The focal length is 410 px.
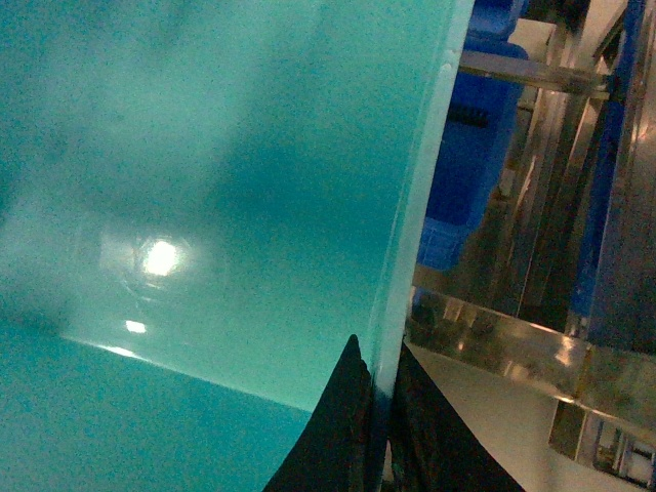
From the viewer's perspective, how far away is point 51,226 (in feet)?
0.66

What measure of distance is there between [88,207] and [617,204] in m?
0.31

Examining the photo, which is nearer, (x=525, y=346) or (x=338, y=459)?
(x=338, y=459)

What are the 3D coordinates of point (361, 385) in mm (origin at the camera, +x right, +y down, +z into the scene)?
(5, 26, 79)

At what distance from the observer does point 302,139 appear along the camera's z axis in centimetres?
18.9

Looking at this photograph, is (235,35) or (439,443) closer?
(439,443)

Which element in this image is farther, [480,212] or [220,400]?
[480,212]

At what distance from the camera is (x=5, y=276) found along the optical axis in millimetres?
202

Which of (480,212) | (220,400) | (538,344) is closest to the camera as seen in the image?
(220,400)

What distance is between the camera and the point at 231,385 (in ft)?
0.59

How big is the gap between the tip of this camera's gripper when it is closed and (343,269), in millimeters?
80

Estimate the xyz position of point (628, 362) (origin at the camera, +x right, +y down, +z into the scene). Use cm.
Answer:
(16.1, 6.1, 22.4)

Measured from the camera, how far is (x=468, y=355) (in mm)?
245

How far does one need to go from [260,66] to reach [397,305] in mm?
156

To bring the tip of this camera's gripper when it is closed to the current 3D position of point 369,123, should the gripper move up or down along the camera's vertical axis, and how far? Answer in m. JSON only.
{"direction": "up", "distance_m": 0.081}

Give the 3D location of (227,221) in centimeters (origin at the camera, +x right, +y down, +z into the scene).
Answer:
(-5.1, -1.4, 19.0)

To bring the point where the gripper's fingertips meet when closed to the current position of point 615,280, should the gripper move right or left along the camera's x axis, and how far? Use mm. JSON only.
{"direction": "right", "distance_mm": 162}

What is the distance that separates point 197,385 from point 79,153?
0.13 meters

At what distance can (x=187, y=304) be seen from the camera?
18.8cm

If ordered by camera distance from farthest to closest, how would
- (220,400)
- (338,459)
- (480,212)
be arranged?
(480,212), (220,400), (338,459)

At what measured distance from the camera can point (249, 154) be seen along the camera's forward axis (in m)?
0.19

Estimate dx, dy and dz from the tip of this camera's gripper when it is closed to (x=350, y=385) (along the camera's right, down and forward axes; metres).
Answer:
(-0.006, 0.003, -0.022)

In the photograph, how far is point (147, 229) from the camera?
19.5 cm

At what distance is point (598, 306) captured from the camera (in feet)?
0.81

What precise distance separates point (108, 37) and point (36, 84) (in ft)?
0.15

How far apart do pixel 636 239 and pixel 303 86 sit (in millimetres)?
222

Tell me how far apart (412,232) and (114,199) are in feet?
0.55
